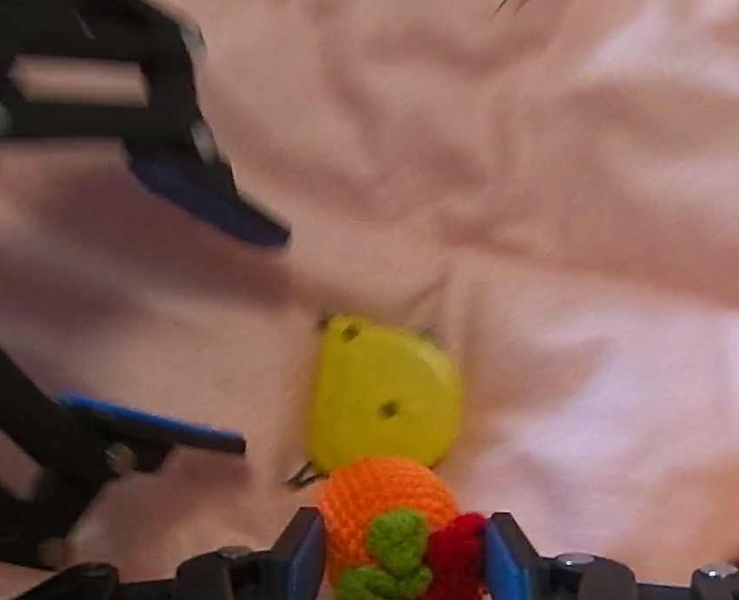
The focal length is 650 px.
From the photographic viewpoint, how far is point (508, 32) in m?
0.259

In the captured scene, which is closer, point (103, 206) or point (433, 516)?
point (433, 516)

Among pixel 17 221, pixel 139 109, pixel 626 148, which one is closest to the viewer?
pixel 139 109

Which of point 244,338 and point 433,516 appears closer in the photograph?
point 433,516

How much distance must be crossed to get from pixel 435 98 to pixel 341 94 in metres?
0.038

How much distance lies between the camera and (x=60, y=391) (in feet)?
0.689

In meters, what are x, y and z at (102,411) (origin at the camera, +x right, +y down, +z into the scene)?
(-0.063, 0.025, 0.145)

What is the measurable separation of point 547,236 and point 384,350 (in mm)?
87

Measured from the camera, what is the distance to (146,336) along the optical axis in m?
0.226

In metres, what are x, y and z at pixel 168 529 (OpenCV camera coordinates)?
(-0.070, 0.078, 0.211)

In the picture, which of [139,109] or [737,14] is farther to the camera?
[737,14]

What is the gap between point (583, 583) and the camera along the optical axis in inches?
3.46

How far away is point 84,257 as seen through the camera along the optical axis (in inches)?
8.85

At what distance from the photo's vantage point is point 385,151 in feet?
0.845

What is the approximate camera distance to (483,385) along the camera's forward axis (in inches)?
9.52

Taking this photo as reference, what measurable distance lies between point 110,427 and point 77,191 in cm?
11.4

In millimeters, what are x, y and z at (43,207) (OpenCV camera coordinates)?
(-120, -37, 221)

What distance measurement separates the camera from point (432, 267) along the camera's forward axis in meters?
0.260

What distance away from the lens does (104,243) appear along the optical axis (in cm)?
22.7

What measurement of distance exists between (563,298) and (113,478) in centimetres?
17.4

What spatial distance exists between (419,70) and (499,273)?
0.088 metres

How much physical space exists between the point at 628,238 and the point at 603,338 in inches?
1.94

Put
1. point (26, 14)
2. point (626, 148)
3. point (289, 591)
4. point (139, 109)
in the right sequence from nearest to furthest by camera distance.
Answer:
1. point (289, 591)
2. point (26, 14)
3. point (139, 109)
4. point (626, 148)
